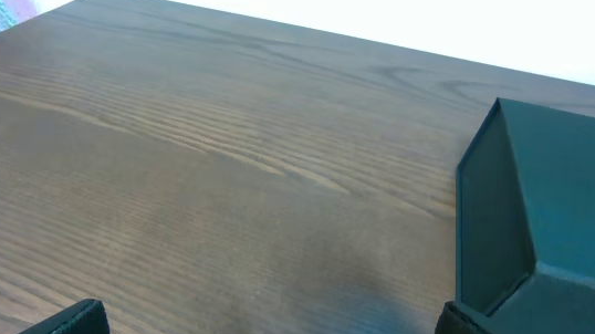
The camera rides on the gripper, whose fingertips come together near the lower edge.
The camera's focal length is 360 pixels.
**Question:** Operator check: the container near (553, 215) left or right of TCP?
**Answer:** right

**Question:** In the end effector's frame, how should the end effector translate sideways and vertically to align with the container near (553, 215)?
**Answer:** right by 0.154 metres, down by 0.023 metres

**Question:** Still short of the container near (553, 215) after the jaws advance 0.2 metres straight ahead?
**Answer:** no

